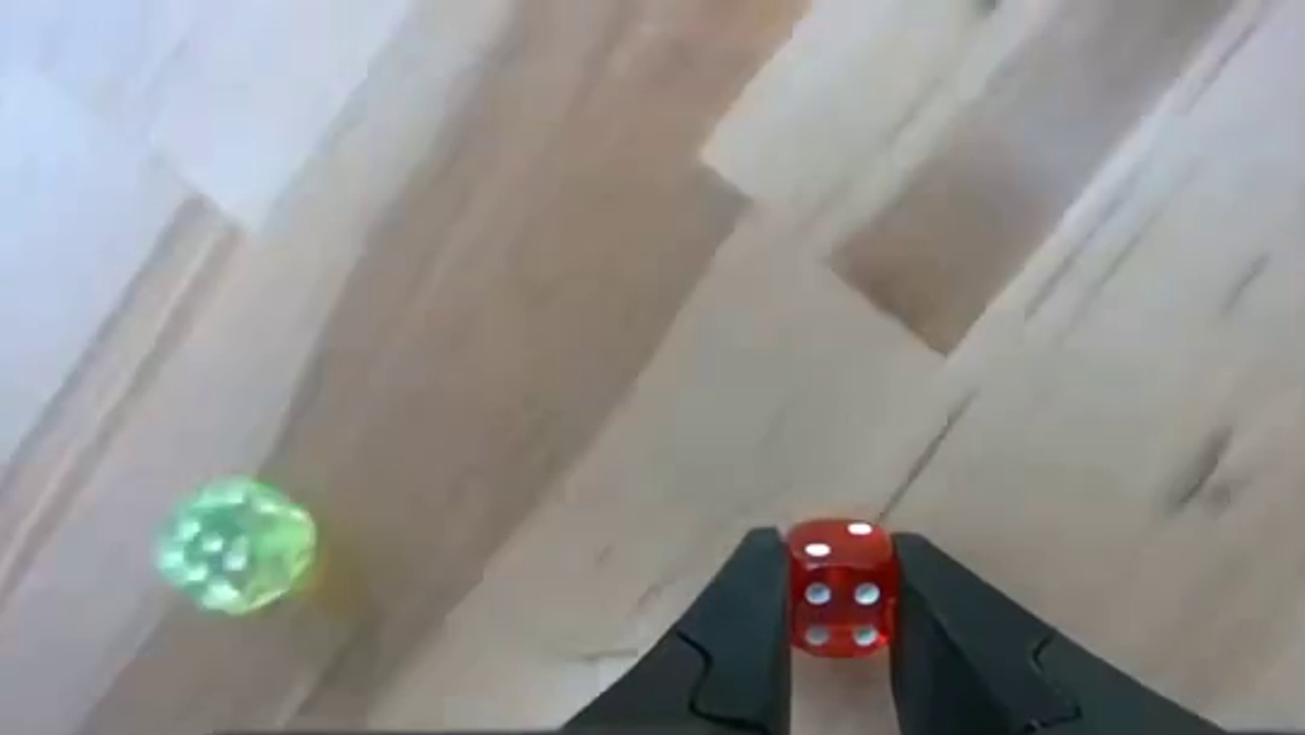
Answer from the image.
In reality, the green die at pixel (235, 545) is 2.1 centimeters wide.
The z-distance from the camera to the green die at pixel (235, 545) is 11.5 centimeters.
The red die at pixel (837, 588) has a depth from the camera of 9.5 centimeters.
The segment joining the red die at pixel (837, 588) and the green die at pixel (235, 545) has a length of 8.9 centimeters.
